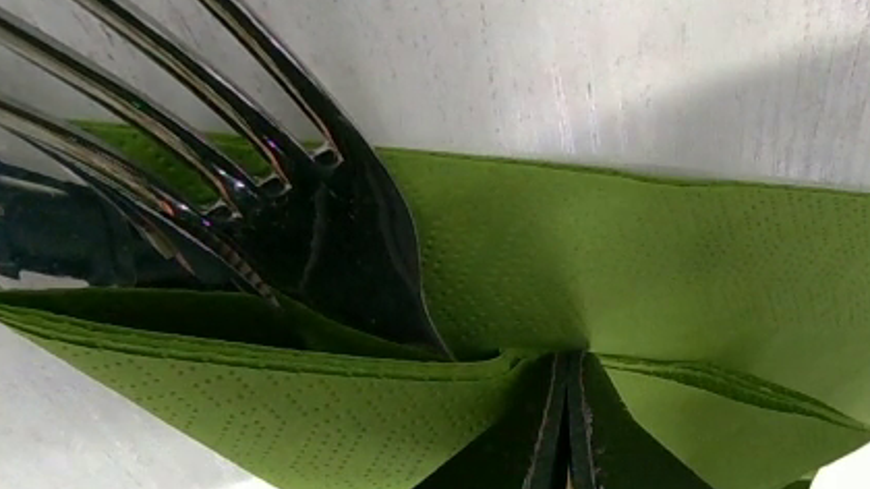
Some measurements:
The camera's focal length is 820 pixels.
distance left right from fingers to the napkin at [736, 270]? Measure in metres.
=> 0.03 m right to line up with the napkin at [736, 270].
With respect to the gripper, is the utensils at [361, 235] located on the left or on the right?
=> Left, that's it.
